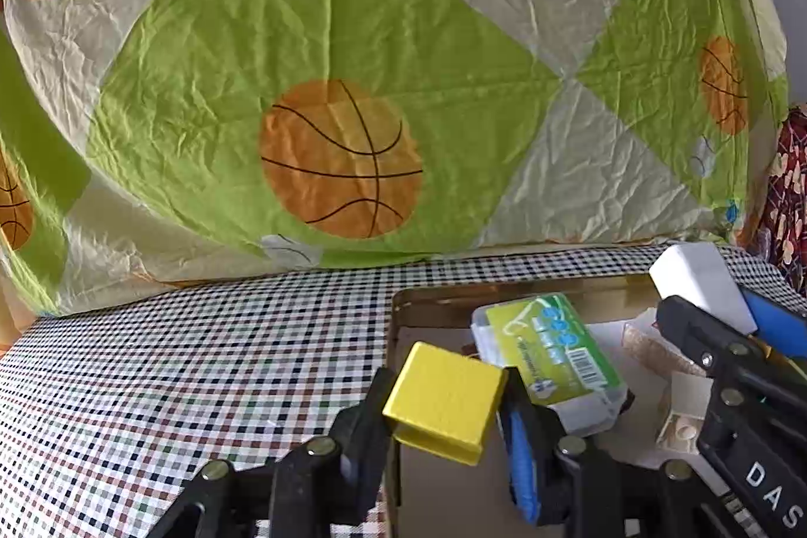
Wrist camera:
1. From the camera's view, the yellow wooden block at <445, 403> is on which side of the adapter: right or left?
left
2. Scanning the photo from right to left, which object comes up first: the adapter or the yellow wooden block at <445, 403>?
the adapter
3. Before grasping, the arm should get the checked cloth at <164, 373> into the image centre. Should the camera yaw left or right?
left
